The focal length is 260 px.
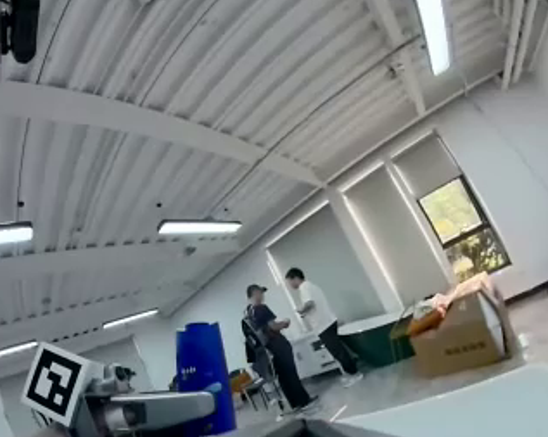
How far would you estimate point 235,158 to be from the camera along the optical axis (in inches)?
103.55

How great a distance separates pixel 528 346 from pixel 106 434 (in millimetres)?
2591

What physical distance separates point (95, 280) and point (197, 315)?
240.0cm

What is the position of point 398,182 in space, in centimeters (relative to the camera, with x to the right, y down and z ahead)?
(169.3, -56.5, 346.4)

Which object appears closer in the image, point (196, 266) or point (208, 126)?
point (208, 126)

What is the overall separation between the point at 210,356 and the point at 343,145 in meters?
3.628

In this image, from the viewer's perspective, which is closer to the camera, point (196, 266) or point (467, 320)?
point (467, 320)

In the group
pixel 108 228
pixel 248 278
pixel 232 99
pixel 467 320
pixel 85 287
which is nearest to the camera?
pixel 467 320

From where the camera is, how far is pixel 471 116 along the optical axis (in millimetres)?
2932

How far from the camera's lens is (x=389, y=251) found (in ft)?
11.444

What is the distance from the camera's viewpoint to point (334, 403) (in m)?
2.352

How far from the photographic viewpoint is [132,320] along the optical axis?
4625 millimetres

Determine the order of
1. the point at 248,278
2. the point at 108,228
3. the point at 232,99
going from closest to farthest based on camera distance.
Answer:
the point at 232,99, the point at 108,228, the point at 248,278

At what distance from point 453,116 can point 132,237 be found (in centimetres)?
443.3

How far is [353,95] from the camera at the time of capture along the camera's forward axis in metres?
2.715

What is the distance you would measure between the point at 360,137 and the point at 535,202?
2.388 metres

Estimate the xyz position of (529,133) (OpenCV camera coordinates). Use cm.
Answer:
(301.7, -127.8, 240.7)

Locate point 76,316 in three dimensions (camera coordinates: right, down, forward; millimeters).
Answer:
(-3495, 1477, 3889)

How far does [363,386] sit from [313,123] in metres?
3.033

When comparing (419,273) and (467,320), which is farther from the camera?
(419,273)

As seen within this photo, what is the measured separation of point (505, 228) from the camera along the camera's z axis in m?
2.566

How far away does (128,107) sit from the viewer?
5.931 feet

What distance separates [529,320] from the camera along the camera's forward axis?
1.693 metres
